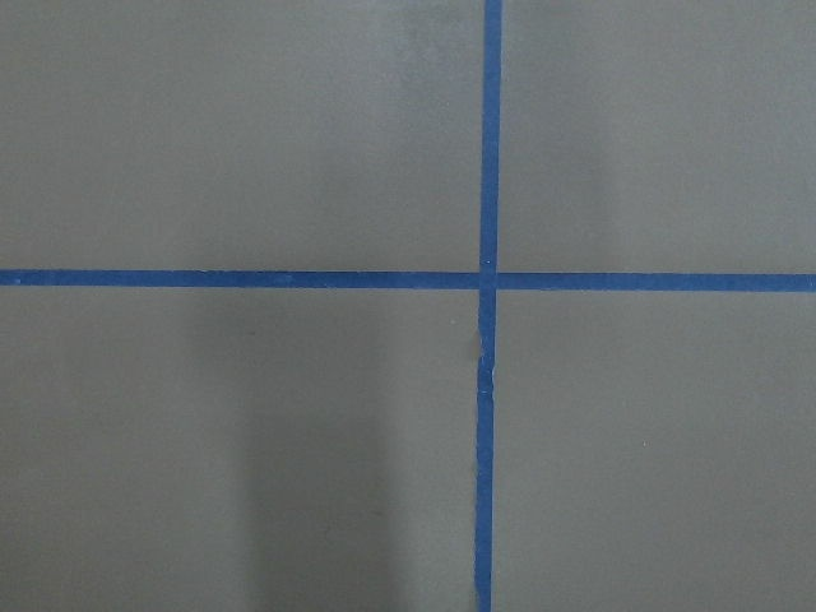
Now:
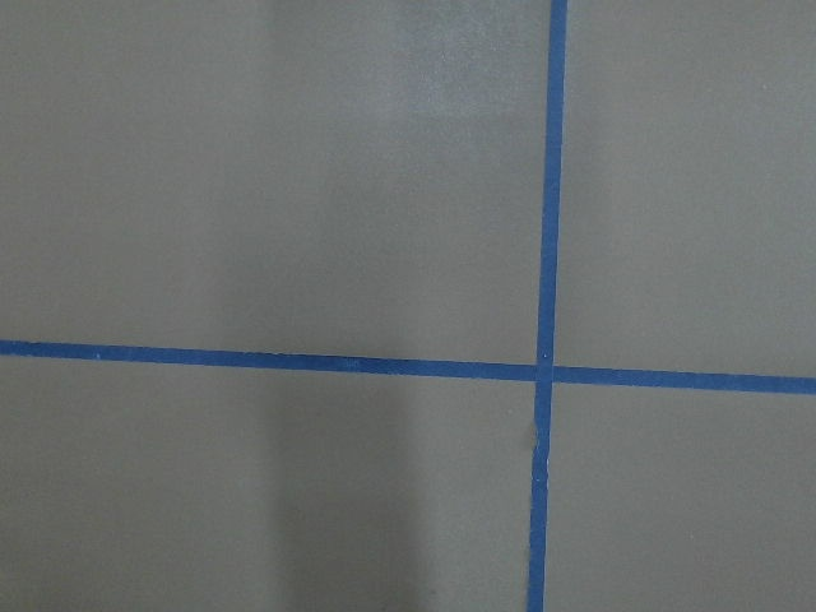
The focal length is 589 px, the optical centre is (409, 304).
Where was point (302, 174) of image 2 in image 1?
[227, 79]
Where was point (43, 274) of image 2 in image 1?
out of view
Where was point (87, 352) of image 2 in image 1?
[9, 277]
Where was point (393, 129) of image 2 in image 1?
[321, 27]
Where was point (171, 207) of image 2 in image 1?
[90, 120]
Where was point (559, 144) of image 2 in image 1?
[497, 37]
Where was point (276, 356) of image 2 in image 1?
[206, 273]
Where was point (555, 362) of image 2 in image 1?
[498, 269]
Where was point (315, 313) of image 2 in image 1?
[246, 226]
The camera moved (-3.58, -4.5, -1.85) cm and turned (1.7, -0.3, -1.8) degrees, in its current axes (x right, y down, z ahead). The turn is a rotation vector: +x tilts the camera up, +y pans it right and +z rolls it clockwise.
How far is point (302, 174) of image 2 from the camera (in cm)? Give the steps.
Match in image 1: (227, 79)
Lens distortion: small
With the camera's turn undone = (227, 79) rotated by (-1.7, 0.3, 1.8) degrees = (239, 94)
Disparity in y = 94 - 174 = -80 px
Pixels from centre = 94 - 304 = -210 px
Depth = (focal length * move down - pixels from centre * move ahead) / disparity = (589 * (-4.5) - (-210) * (-1.85)) / (-80) = (-2650.5 - 388.5) / (-80) = -3039 / (-80) = 38.0 cm
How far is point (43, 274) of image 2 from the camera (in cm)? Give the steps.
Match in image 1: out of view, so can't triangulate
Depth by eye ≈ 39.2 cm
